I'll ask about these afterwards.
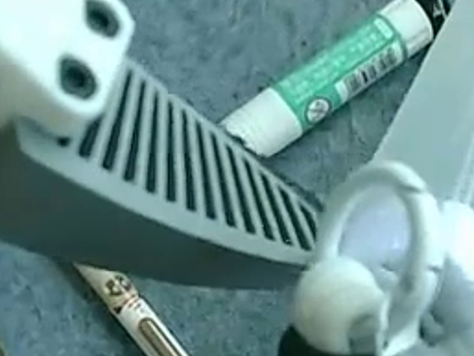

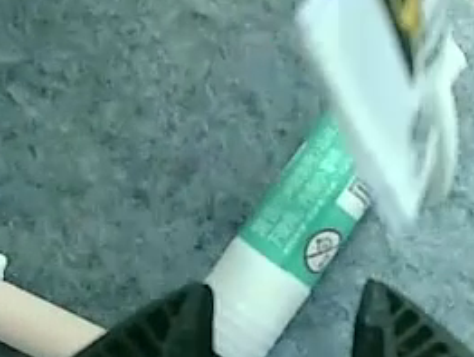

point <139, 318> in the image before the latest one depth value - 28.4 centimetres
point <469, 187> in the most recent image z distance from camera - 18.1 centimetres
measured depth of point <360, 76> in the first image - 30.6 centimetres
